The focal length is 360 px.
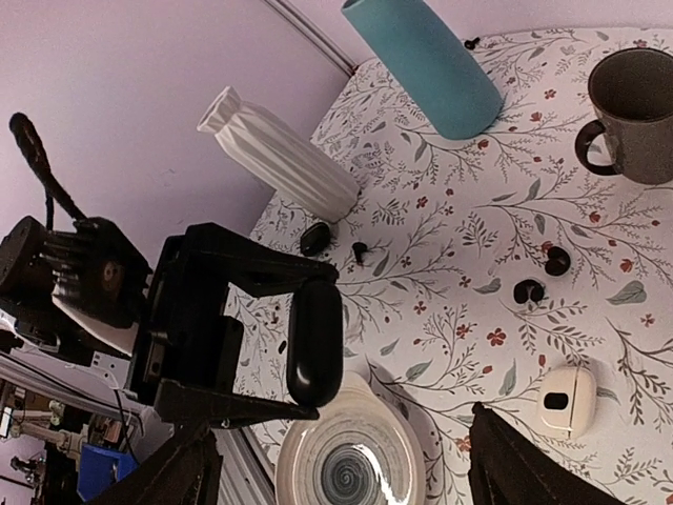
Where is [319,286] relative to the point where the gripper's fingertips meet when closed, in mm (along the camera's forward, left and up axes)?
(82, 10, 35)

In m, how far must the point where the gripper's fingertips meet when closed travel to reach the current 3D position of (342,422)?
0.282

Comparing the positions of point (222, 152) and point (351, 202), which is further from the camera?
point (222, 152)

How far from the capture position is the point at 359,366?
0.380 metres

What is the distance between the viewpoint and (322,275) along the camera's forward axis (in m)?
0.187

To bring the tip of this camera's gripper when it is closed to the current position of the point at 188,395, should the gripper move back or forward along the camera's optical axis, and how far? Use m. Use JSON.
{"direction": "forward", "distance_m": 0.059}

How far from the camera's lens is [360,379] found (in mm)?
335

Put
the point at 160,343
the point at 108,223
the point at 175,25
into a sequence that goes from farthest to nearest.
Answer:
the point at 175,25, the point at 160,343, the point at 108,223

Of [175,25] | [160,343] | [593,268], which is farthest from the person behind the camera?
[175,25]

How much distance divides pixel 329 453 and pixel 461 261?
0.243 metres

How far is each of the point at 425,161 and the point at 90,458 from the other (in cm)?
106.8

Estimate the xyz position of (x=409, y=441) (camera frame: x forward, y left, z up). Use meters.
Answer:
(0.270, -0.061, -0.161)

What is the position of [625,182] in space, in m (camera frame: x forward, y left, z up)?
(0.248, -0.260, 0.062)

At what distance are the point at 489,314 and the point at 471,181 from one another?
0.524ft

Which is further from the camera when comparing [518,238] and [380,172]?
[380,172]

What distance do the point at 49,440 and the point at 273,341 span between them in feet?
4.058

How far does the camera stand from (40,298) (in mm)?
165

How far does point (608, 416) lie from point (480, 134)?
0.341 metres

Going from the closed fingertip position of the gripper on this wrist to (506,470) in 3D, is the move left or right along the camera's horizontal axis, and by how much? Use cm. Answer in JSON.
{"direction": "right", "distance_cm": 4.0}

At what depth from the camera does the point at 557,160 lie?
31.1cm

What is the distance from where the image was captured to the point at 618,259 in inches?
9.12

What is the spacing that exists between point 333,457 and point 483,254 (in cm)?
25.7

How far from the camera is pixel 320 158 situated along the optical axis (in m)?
0.477

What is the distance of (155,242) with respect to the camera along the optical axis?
699 mm

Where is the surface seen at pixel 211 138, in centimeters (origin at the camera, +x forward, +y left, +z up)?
(70.5, 26.7, 23.8)

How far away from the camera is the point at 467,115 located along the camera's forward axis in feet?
1.252

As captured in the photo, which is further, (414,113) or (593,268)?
(414,113)
